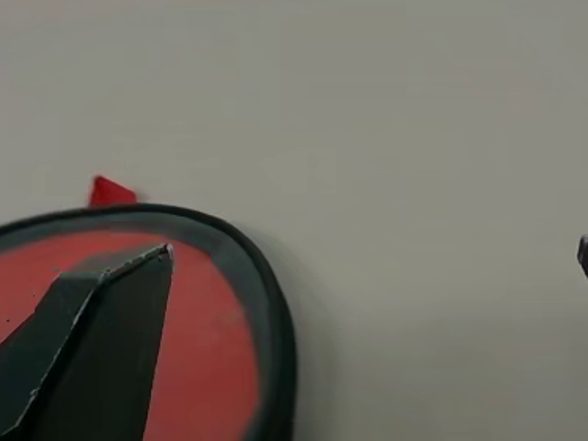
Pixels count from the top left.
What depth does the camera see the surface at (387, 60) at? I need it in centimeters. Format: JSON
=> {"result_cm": 31.9}
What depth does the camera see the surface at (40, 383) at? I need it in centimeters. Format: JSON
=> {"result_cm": 6.3}
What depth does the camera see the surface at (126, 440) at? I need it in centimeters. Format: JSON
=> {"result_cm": 8.1}
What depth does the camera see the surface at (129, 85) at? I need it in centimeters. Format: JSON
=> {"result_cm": 35.3}
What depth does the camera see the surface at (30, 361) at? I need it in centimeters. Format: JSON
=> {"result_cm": 6.5}
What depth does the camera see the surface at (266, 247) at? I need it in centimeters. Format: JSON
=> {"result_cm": 23.5}
